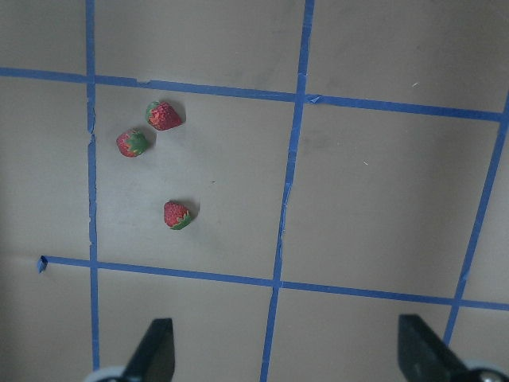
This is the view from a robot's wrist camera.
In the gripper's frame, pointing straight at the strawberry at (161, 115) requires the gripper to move up.
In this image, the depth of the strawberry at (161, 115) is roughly 40.8 centimetres.
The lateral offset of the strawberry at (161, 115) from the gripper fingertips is 11.9 centimetres left.
